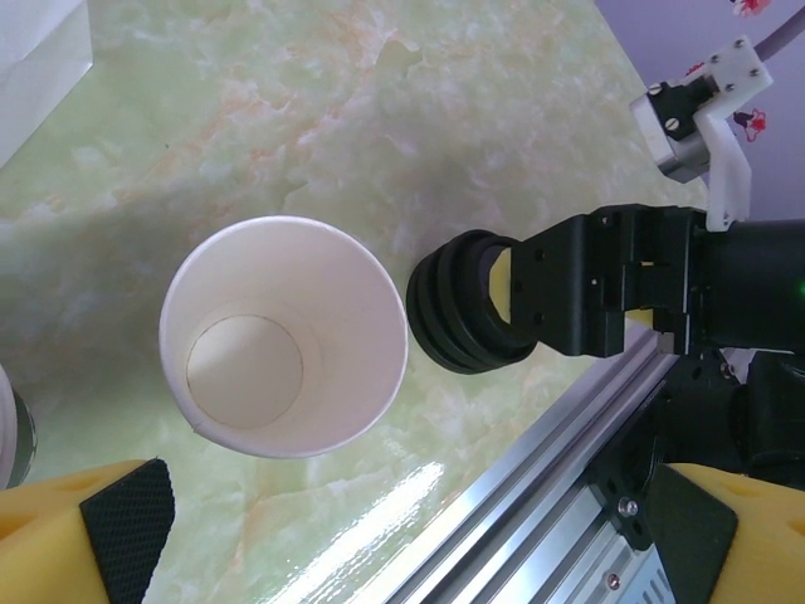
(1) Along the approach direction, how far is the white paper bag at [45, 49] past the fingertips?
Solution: 182 millimeters
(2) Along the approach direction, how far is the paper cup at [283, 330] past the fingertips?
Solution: 170 millimeters
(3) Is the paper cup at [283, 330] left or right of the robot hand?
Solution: Left
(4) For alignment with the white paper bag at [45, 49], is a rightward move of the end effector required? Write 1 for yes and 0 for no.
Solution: 0
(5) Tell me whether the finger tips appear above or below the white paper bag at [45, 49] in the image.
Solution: Below
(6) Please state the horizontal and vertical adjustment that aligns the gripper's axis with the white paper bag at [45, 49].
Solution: 169 millimeters to the left, 64 millimeters up
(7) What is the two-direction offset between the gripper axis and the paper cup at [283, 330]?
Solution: 73 millimeters to the left, 80 millimeters down
